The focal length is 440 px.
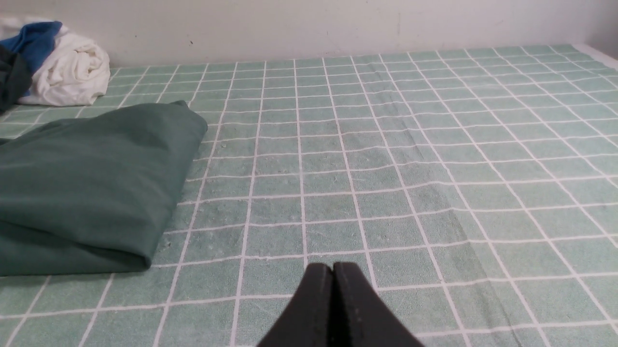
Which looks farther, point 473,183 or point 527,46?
point 527,46

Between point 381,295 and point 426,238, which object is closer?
point 381,295

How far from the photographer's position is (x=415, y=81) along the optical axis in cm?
64.6

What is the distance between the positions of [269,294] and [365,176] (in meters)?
0.17

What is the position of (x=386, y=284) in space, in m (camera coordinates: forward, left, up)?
(0.312, -0.048, -0.073)

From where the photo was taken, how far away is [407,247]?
0.34 m

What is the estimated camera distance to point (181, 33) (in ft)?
2.35

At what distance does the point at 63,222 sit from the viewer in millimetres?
317

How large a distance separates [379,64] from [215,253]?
0.48 m

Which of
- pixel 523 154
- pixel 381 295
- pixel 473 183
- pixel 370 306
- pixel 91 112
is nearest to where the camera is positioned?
pixel 370 306

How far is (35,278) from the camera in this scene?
0.33m

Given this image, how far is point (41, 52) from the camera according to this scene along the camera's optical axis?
0.64 metres

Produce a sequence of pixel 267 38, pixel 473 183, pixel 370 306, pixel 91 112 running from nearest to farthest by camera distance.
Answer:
pixel 370 306
pixel 473 183
pixel 91 112
pixel 267 38

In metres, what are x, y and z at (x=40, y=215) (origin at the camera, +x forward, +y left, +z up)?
(0.316, 0.199, -0.024)

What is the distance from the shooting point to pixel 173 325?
0.946 feet

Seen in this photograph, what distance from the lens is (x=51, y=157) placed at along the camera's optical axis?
368 mm

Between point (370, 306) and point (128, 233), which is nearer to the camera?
point (370, 306)

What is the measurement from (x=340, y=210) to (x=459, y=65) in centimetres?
43.0

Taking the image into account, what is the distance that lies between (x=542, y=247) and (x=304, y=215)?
192 mm

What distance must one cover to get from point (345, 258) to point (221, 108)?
32.7cm

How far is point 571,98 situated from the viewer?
57.7cm

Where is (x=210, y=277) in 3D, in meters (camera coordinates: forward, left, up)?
(0.323, 0.079, -0.071)

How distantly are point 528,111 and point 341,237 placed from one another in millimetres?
337
